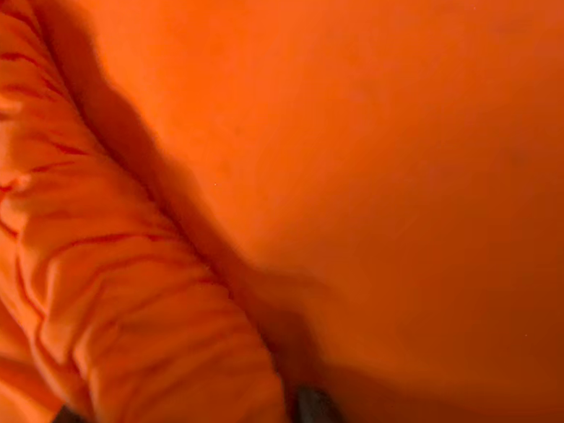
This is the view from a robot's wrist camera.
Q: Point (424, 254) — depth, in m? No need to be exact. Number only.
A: 0.09
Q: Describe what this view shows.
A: Bright orange fabric fills nearly the whole view. A bunched, wrinkled band runs diagonally down the left side, while the rest is a smooth, slightly blurry expanse that darkens toward the lower right. Small dark shapes peek in at the bottom edge.
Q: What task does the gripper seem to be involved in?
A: Handling a piece of fabric
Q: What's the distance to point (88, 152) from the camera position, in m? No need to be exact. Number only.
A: 0.10
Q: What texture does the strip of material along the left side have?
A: Gathered and wrinkled
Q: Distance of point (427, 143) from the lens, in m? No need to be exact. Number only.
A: 0.08
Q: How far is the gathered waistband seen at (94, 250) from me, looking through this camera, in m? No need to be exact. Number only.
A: 0.09
